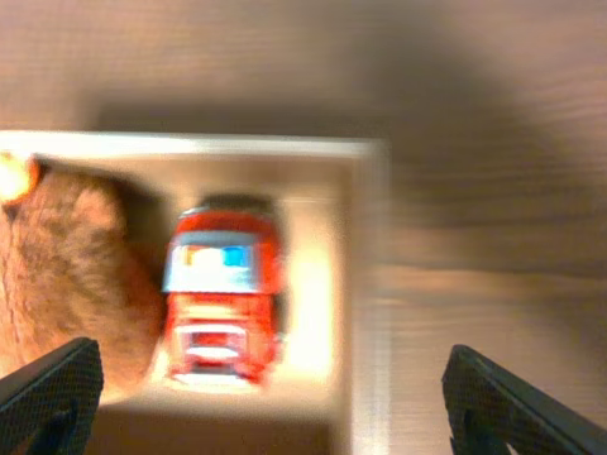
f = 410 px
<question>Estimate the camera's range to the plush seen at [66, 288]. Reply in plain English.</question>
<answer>Estimated at 167 mm.</answer>
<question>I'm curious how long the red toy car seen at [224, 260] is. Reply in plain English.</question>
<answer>I'd guess 85 mm.</answer>
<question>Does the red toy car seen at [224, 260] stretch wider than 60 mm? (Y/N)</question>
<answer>N</answer>
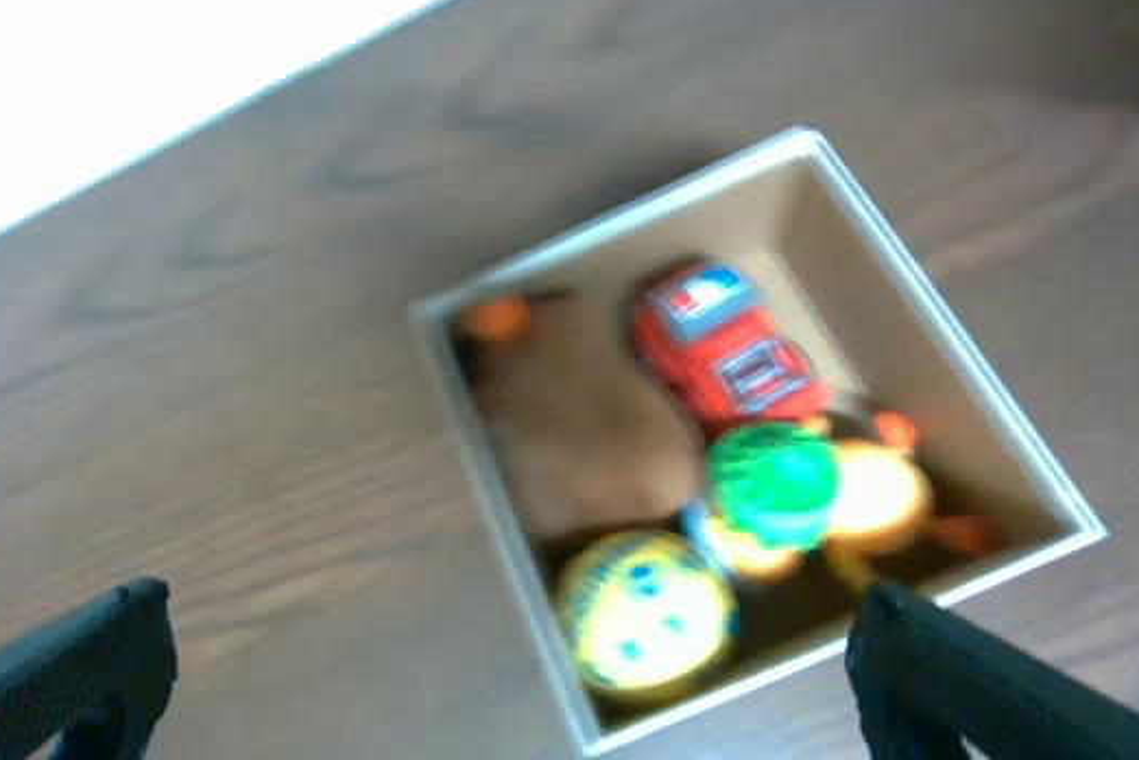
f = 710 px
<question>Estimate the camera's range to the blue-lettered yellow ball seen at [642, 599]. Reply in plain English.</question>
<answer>Estimated at 259 mm.</answer>
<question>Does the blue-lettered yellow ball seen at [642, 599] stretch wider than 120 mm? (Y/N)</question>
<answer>N</answer>
